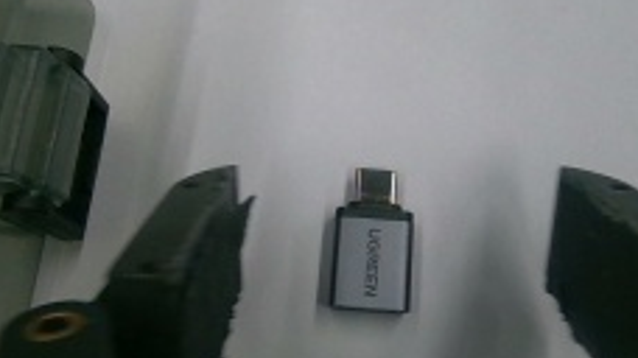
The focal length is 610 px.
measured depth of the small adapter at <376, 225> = 0.107m
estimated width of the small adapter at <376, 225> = 0.014m
